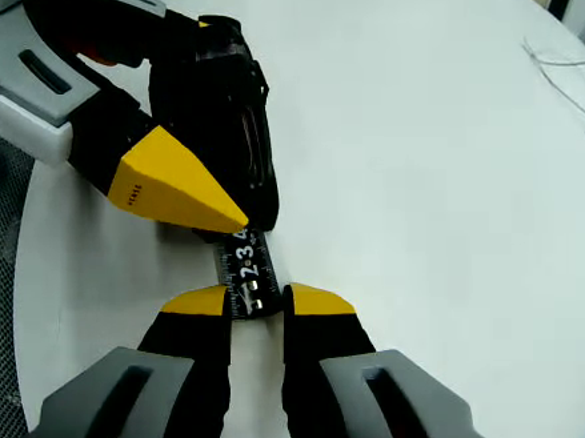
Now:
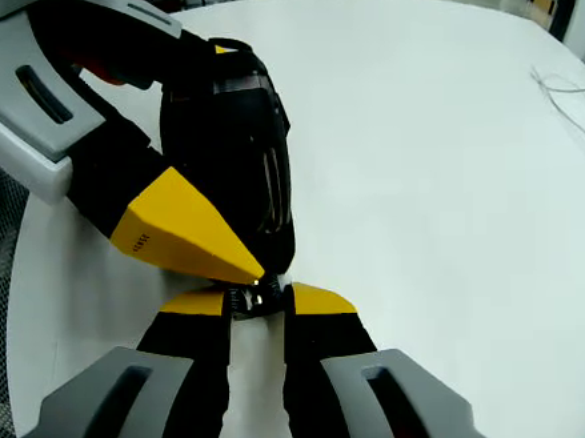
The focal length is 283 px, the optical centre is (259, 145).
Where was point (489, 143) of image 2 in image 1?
[479, 113]
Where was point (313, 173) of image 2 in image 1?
[303, 141]
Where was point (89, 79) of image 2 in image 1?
[85, 59]
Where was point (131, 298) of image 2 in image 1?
[133, 267]
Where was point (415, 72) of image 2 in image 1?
[404, 45]
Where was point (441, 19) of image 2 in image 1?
out of view
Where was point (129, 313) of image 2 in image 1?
[132, 281]
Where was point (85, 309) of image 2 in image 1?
[91, 280]
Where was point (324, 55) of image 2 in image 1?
[314, 29]
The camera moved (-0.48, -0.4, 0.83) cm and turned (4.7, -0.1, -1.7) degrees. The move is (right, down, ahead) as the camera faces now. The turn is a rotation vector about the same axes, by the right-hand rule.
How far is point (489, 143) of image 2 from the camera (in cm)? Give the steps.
Same point in image 1: (479, 113)
Lens distortion: too large to triangulate
Depth by eye ≈ 17.7 cm
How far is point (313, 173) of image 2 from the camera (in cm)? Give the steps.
Same point in image 1: (303, 141)
Lens distortion: small
With the camera's turn undone = (303, 141) rotated by (-4.7, 0.1, 1.7) degrees = (303, 166)
Parallax in x = 303 − 313 = -10 px
Pixels from centre = 303 − 259 = 44 px
Depth = (focal length × move right − pixels from centre × move ahead) / parallax = (283 × (-0.48) − 44 × 0.83) / (-10) = (-135.84 − 36.52) / (-10) = -172.36 / (-10) = 17.2 cm
